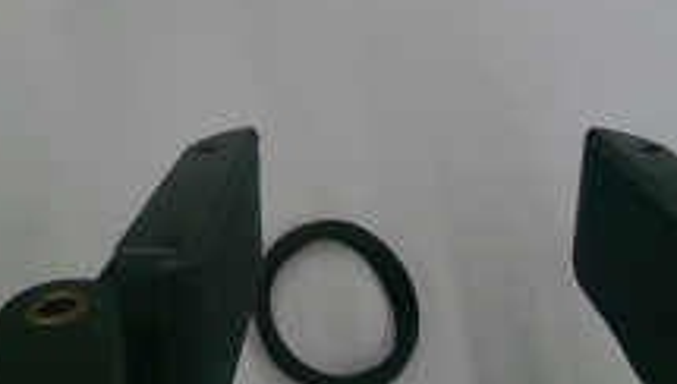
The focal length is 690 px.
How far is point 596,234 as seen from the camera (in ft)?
0.318

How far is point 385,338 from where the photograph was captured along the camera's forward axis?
19.7cm

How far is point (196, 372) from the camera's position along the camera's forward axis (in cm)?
7.4

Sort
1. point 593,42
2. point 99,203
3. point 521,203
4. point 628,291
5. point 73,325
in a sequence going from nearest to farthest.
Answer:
point 73,325 → point 628,291 → point 99,203 → point 521,203 → point 593,42

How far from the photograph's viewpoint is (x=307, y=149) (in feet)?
0.684

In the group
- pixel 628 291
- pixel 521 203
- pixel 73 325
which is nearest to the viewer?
pixel 73 325

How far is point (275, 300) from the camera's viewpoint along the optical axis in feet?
0.637

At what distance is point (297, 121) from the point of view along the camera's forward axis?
0.691ft

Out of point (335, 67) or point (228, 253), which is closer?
point (228, 253)

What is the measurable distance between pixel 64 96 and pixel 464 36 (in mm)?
130

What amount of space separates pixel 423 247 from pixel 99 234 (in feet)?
0.304

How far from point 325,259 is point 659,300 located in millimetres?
126

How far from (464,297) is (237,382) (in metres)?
0.069

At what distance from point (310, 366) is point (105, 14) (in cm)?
12.2

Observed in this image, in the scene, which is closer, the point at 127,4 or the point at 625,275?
the point at 625,275

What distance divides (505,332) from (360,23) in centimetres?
10.8

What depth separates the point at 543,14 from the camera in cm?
24.1

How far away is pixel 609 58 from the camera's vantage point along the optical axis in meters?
0.241

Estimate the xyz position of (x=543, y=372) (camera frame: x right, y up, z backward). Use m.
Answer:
(0.060, -0.053, -0.203)

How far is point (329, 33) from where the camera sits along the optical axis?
0.728 feet

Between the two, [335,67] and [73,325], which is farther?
[335,67]

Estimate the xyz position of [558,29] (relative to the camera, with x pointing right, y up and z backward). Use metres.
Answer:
(0.080, 0.059, -0.240)

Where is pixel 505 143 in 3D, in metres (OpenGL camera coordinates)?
(0.055, 0.016, -0.222)
